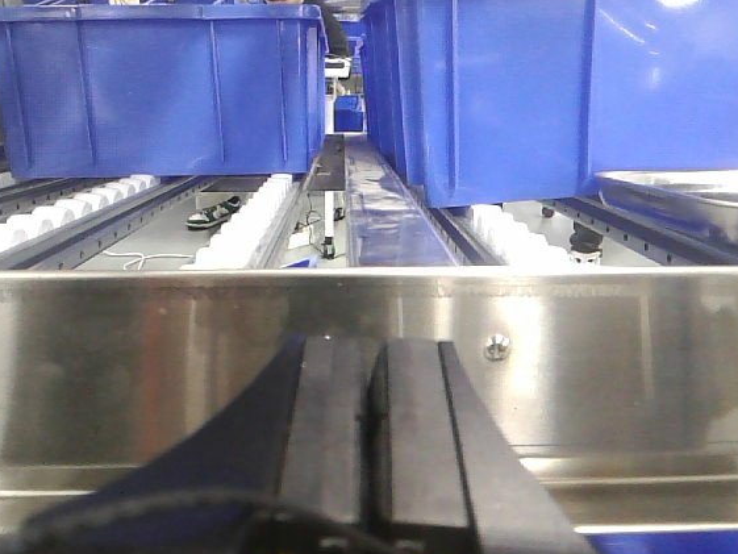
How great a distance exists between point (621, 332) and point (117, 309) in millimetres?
166

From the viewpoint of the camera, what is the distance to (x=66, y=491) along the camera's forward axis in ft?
0.733

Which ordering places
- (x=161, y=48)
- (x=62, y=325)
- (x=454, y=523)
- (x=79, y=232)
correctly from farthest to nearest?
(x=161, y=48)
(x=79, y=232)
(x=62, y=325)
(x=454, y=523)

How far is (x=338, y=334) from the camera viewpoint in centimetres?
21.8

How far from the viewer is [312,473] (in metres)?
0.076

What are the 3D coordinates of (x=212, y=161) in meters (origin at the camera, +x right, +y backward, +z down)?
(-0.169, -0.694, -0.126)

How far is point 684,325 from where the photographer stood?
0.727 feet

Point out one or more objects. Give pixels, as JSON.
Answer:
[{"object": "silver tray", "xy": [707, 199]}]

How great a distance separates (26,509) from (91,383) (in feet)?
0.167

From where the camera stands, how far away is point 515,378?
0.735 feet

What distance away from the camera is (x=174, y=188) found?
0.697 metres

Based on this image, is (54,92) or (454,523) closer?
(454,523)

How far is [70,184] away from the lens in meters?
0.690

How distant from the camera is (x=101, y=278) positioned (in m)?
0.207

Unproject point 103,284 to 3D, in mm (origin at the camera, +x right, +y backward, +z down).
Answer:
(-85, -207, 2)

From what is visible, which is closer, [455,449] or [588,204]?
[455,449]

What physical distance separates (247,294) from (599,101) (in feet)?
1.177

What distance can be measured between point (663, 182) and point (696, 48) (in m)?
0.099
